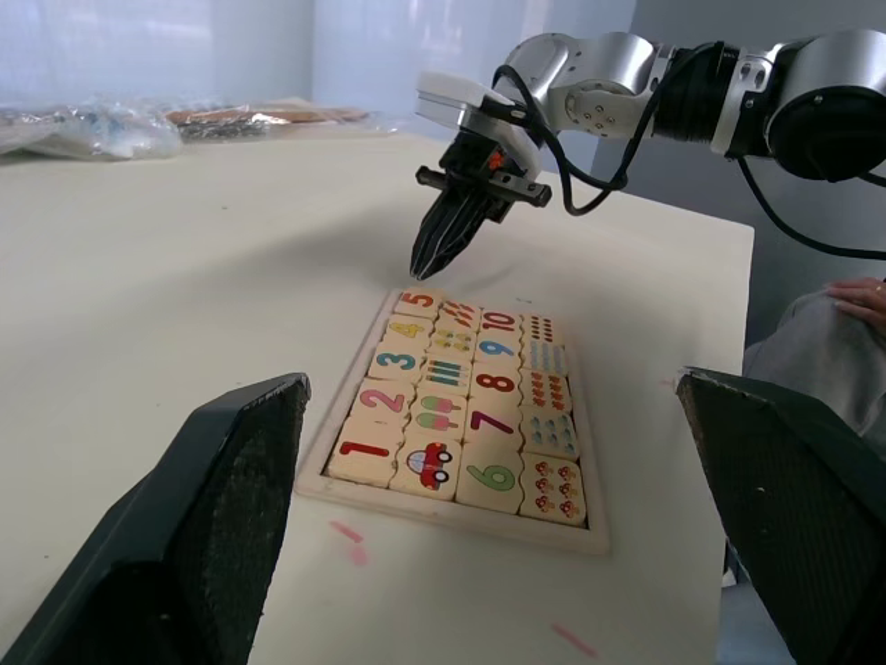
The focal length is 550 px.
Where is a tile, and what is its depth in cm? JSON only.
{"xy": [429, 460], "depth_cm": 24.0}
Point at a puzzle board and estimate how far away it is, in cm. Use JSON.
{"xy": [453, 426], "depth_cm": 26.3}
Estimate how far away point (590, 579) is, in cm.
20.4
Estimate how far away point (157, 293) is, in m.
0.326
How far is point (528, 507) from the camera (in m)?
0.226
